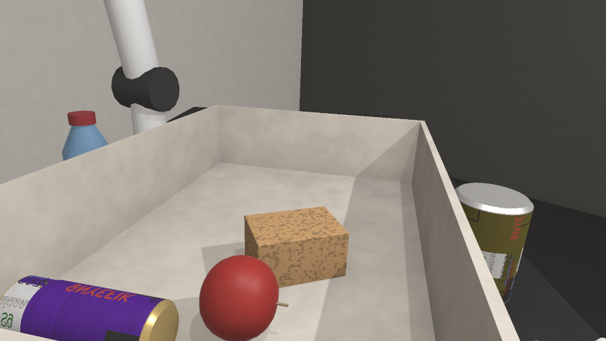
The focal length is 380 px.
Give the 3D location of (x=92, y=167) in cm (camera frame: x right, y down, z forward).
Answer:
(-24.0, -0.3, 43.3)

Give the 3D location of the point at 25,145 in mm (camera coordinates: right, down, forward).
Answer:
(-1710, -156, 2341)

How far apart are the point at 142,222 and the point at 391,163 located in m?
0.437

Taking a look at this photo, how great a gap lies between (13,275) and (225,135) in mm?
458

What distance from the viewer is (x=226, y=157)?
2.549 ft

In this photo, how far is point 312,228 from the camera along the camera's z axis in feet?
1.353

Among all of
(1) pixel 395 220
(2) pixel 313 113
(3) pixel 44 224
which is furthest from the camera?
(2) pixel 313 113

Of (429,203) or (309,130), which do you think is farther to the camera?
(309,130)

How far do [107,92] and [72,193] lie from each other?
2531 mm

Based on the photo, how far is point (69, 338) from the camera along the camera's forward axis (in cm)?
28.2

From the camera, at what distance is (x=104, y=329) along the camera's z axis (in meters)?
0.278

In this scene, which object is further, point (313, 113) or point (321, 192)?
point (313, 113)

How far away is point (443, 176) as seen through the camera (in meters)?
0.401

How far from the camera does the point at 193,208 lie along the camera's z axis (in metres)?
0.576

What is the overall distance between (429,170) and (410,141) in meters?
0.204

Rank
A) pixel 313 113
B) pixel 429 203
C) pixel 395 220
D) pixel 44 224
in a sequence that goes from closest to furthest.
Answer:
pixel 44 224
pixel 429 203
pixel 395 220
pixel 313 113

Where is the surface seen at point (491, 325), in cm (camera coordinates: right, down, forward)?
(9.8, 8.1, 19.9)

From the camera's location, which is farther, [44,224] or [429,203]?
[429,203]

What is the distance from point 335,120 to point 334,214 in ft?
0.678

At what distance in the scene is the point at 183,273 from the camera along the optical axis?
0.418 meters

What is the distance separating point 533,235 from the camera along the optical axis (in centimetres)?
221.6

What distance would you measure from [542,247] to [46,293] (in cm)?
235.6

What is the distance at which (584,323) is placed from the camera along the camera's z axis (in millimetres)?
371
